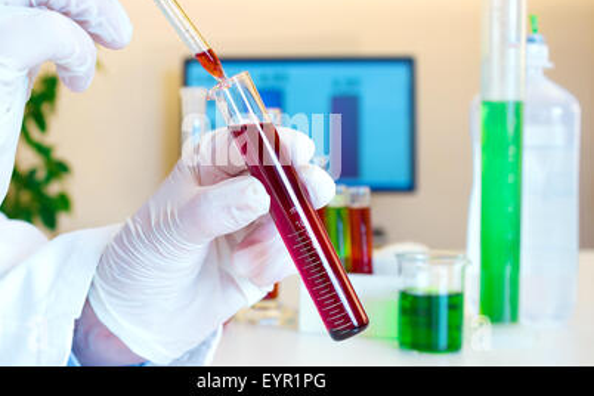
[request] distance from camera to the glass test tube at (290, 209), in millimeters?
[reply] 681
[request] distance from camera to the small glass beaker, in millimeters?
[reply] 825
[request] distance from camera to the spot at (181, 223), in millimeters?
[reply] 721
[request] distance from camera to the glass pipette, in millimeters?
[reply] 700
[request] distance from camera to the white latex glove at (198, 250), in millimeters?
[reply] 746
[request] distance from camera to the computer monitor, in millimeters?
[reply] 2281
[request] Please tell me the depth of the laboratory glassware at (503, 141) as seen from the camera. Report lengths in millimeters.
[reply] 910
